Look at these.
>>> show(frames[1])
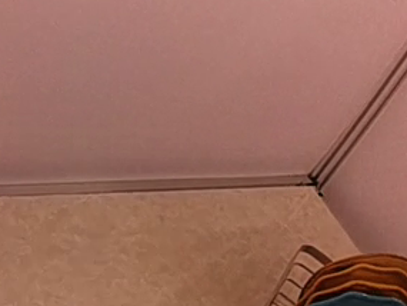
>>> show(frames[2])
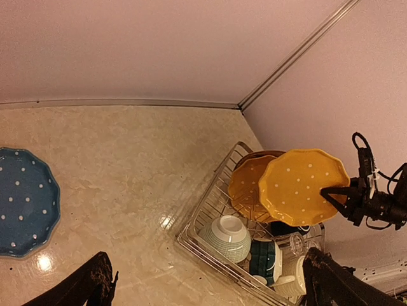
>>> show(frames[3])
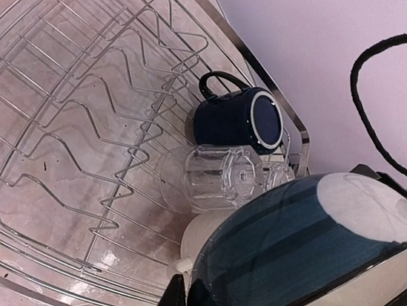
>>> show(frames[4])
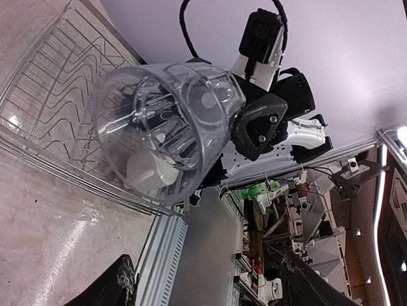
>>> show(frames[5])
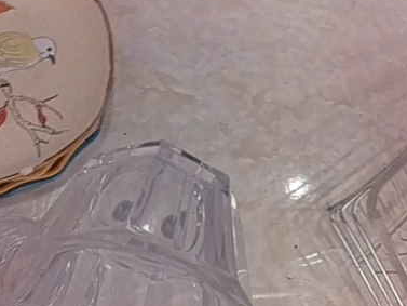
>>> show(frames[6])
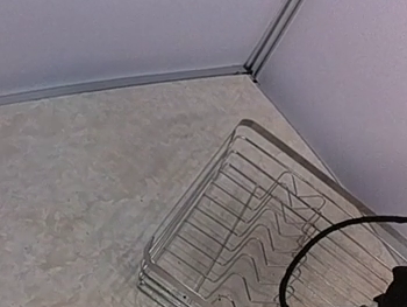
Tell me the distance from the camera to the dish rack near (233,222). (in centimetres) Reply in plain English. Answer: The camera's distance to the dish rack near (233,222) comes out to 62.3 cm.
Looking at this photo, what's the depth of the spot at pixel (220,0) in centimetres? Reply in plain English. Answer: In this image, the depth of the spot at pixel (220,0) is roughly 75.7 cm.
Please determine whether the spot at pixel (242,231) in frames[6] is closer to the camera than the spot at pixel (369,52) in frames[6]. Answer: yes
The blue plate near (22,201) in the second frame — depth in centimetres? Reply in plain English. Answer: The blue plate near (22,201) in the second frame appears at a camera distance of 29.1 cm.
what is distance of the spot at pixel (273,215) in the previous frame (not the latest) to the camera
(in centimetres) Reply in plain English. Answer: The spot at pixel (273,215) in the previous frame (not the latest) appears at a camera distance of 36.9 cm.
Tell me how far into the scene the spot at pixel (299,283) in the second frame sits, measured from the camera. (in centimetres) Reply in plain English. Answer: Seen from the camera, the spot at pixel (299,283) in the second frame lies at a depth of 42.6 cm.
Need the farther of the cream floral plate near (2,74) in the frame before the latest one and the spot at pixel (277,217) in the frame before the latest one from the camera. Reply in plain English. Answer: Of the cream floral plate near (2,74) in the frame before the latest one and the spot at pixel (277,217) in the frame before the latest one, the one farther from the camera is the spot at pixel (277,217) in the frame before the latest one.
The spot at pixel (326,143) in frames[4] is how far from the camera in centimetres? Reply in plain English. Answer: Seen from the camera, the spot at pixel (326,143) in frames[4] lies at a depth of 50.0 cm.
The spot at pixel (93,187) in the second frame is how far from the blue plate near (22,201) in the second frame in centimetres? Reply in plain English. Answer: The straight-line distance between the blue plate near (22,201) in the second frame and the spot at pixel (93,187) in the second frame is 14.5 cm.
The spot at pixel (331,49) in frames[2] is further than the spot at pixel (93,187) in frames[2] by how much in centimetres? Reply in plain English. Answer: The camera's distance to the spot at pixel (331,49) in frames[2] is greater than its distance to the spot at pixel (93,187) in frames[2] by 28.0 cm.
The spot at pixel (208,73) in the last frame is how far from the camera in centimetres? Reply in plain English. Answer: Seen from the camera, the spot at pixel (208,73) in the last frame lies at a depth of 90.5 cm.
